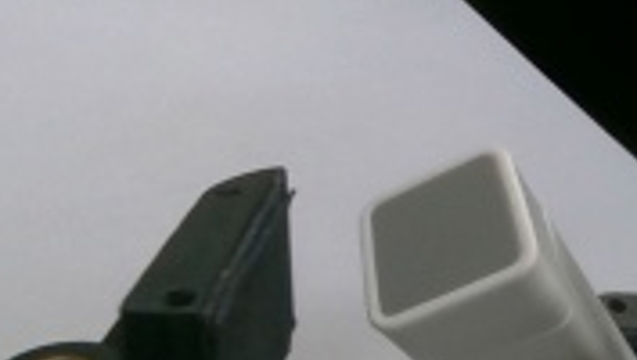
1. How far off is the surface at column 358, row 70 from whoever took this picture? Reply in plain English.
Depth: 44.8cm.
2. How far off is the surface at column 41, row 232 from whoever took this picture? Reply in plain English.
Depth: 27.8cm.
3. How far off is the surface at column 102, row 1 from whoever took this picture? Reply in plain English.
Depth: 40.0cm.
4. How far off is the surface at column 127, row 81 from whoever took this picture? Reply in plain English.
Depth: 35.9cm.
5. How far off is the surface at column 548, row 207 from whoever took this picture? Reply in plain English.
Depth: 41.6cm.
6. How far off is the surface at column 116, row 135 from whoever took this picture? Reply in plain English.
Depth: 32.9cm.
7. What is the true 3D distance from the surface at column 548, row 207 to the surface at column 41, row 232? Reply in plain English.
The distance is about 25.9cm.
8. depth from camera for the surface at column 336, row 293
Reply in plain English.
It's roughly 30.7cm from the lens.
